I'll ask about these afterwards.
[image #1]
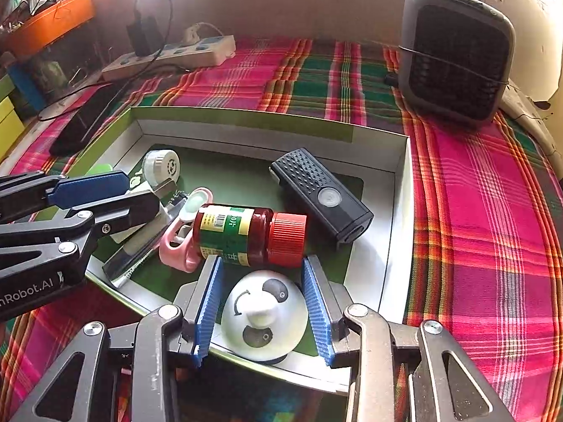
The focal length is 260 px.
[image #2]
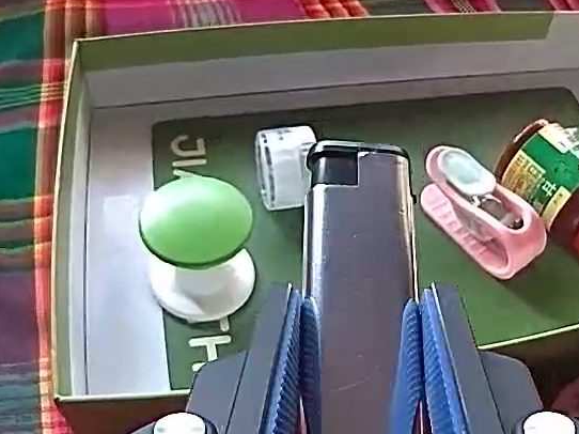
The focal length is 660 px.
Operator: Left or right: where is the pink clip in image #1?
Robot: left
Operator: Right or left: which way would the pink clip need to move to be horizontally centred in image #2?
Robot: left
